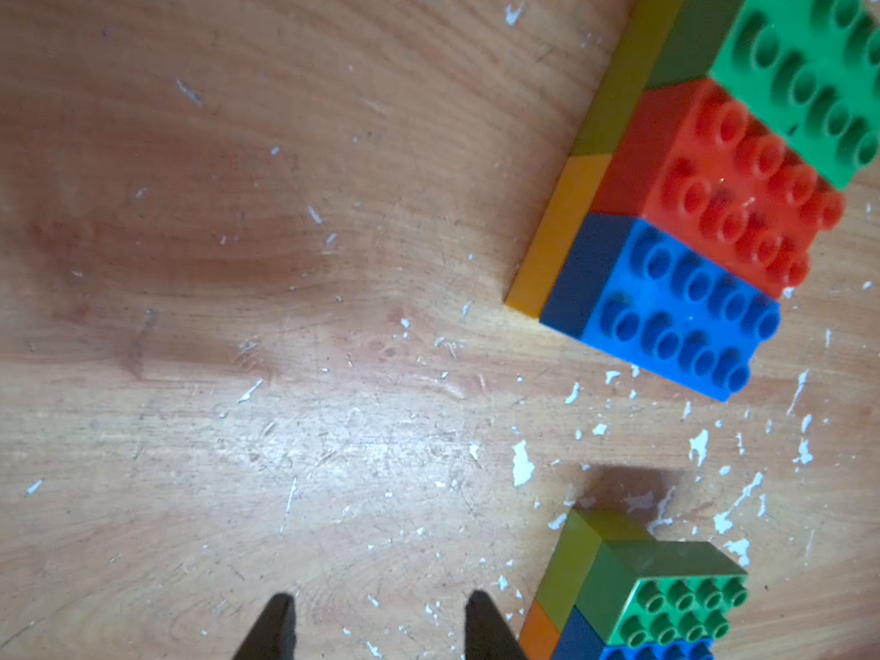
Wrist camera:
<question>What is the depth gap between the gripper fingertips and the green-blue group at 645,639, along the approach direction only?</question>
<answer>4 cm</answer>
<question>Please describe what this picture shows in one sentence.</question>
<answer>The picture shows two groups of colourful toy building bricks on a scratched wooden surface, with the dark tips of a gripper at the bottom edge.</answer>
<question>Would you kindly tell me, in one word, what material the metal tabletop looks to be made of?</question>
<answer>Wood</answer>
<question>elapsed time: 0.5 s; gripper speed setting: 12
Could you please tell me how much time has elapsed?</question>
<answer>The elapsed time is 0.5 s.</answer>
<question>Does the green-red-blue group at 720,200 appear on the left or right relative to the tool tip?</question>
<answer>right</answer>
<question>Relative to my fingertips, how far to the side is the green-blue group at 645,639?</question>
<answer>10 cm right</answer>
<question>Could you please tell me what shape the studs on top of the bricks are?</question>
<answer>The studs on top of the bricks are round.</answer>
